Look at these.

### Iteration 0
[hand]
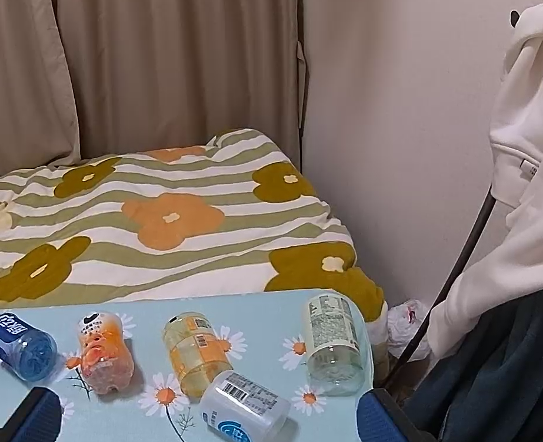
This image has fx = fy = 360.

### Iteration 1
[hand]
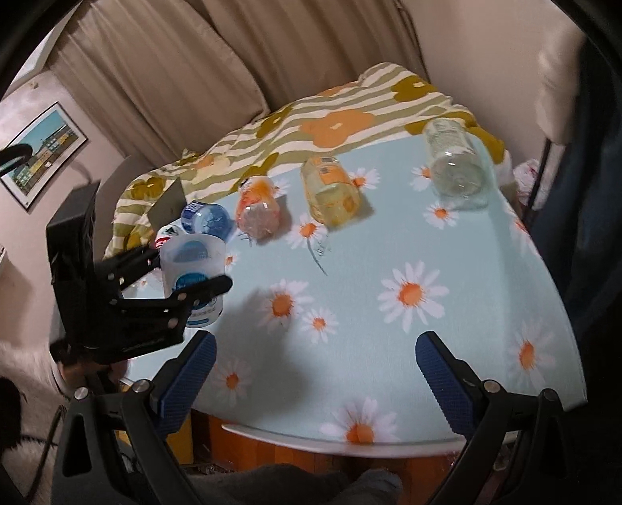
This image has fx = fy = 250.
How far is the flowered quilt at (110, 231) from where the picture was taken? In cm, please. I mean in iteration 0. It's about 87.2 centimeters away.
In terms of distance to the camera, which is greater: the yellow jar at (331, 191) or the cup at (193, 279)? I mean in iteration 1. It would be the yellow jar.
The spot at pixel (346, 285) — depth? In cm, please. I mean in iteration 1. Maybe 23.8 centimeters.
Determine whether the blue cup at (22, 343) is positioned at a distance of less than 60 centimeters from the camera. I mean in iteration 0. Yes
